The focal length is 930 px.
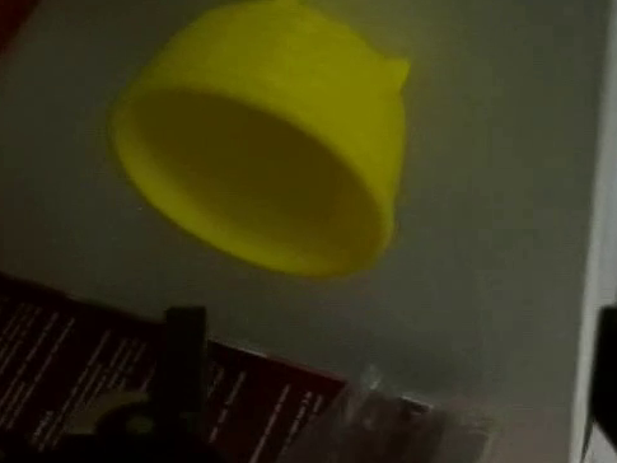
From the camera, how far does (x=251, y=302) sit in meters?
0.298

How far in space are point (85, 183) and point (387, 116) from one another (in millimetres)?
131

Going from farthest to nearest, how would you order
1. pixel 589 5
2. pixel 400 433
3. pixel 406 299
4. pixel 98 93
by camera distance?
pixel 400 433 → pixel 406 299 → pixel 98 93 → pixel 589 5

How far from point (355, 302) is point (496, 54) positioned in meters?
0.114

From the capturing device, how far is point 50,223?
1.017ft

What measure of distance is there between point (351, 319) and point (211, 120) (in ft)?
0.403

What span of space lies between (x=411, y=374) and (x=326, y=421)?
0.102 ft

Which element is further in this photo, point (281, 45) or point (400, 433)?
point (400, 433)

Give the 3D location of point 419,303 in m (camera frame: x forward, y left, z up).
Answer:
(0.256, -0.030, -0.019)

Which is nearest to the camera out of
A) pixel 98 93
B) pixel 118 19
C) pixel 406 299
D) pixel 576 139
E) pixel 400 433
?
pixel 576 139

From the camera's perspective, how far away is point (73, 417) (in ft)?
1.077

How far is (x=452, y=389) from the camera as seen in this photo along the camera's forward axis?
0.294 m

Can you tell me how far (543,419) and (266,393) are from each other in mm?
90

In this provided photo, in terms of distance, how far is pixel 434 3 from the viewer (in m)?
0.165

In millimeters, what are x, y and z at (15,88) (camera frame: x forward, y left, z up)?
(246, 79, 39)

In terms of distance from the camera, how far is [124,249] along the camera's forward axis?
30.4 cm

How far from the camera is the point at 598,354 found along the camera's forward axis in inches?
6.69

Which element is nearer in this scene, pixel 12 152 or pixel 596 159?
pixel 596 159

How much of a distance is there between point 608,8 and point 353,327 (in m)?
0.150

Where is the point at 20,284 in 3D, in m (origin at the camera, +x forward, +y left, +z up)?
(0.365, 0.115, -0.021)

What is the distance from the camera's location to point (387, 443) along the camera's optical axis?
28.1 centimetres

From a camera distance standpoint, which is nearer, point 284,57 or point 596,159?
point 284,57

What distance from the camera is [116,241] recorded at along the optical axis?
0.986 feet
